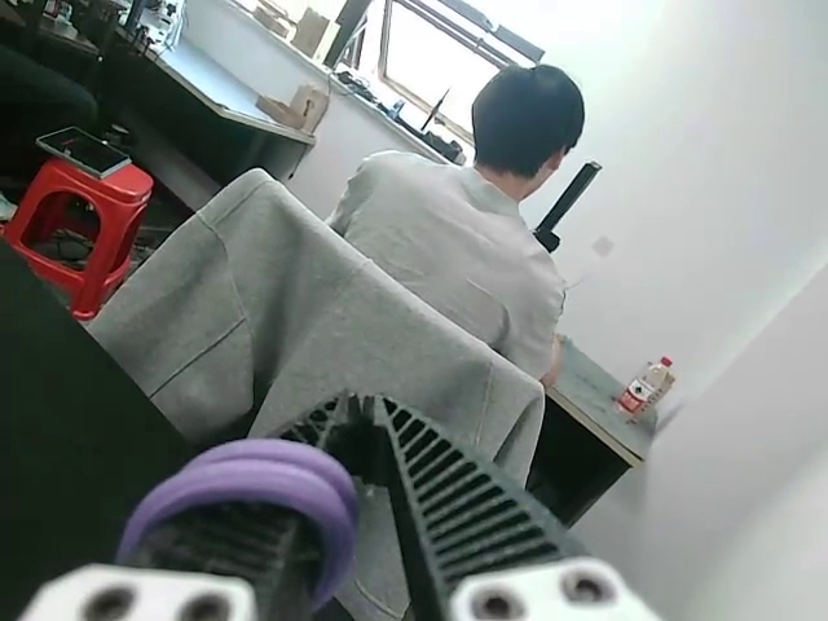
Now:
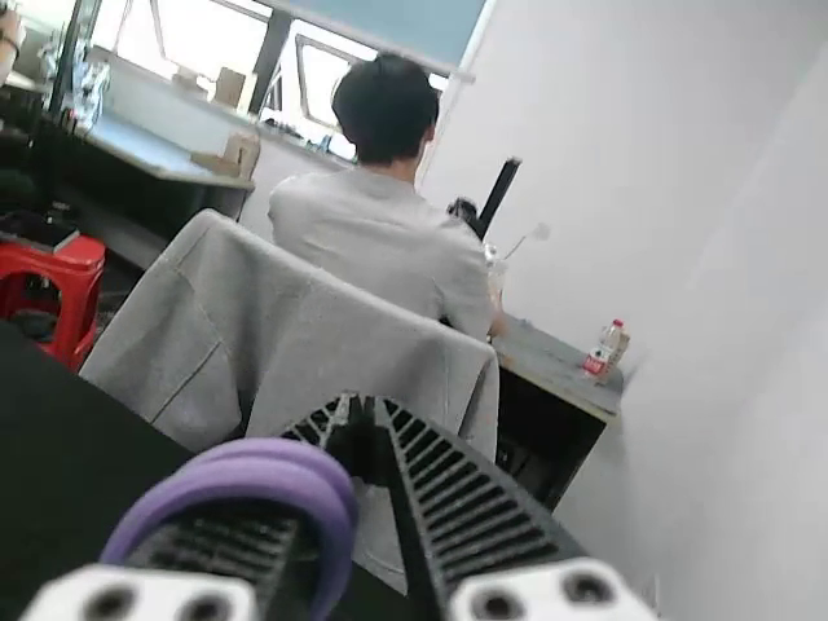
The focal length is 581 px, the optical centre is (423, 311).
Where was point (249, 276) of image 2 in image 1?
[289, 252]
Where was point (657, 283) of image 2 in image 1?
[716, 327]
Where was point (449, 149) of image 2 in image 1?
hidden
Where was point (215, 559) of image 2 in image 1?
on the gripper
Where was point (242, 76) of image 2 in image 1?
[326, 22]
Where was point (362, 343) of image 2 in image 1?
[400, 353]
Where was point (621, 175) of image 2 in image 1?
[702, 204]
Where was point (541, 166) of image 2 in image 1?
[617, 178]
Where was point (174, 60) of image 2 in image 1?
out of view
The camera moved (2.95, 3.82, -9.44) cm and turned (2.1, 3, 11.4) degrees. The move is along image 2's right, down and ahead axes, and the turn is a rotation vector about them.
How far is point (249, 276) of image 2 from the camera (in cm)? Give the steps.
Same point in image 1: (289, 252)
Lens distortion: small
Without the rotation = (289, 252) rotated by (-2.1, -3, -11.4) degrees = (250, 304)
Disparity in y = 304 - 276 = 28 px
Pixels from centre = 304 - 311 = -7 px
Depth = (focal length × move down - pixels from centre × move ahead) / disparity = (581 × 3.82 - (-7) × (-9.44)) / 28 = (2219.42 - 66.08) / 28 = 2153.34 / 28 = 76.9 cm
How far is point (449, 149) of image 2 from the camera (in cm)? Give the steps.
Same point in image 1: hidden, so can't triangulate
Depth ≈ 233.9 cm
